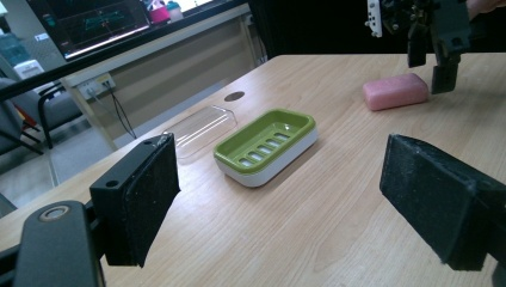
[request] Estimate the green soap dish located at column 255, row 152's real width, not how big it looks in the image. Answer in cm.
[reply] 13.3cm
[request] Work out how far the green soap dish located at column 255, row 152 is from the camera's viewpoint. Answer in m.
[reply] 0.368m
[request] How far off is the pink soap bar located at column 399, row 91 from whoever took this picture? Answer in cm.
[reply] 36.1cm
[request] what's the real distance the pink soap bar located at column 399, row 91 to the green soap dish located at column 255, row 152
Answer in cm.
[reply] 21.8cm
